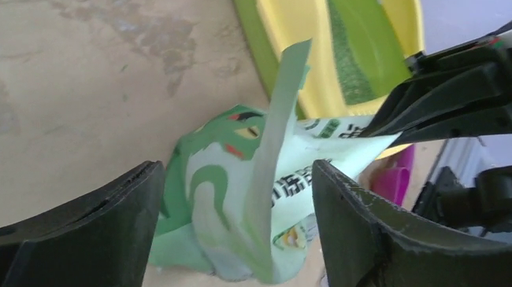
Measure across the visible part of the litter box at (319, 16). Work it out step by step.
Actual size ≈ 27.6 cm
Opposite edges: (241, 22), (420, 9)
Size in the image = √((420 - 241)² + (22 - 9)²) = 179 px
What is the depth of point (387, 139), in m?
0.263
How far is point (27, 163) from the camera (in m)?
0.289
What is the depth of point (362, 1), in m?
0.602
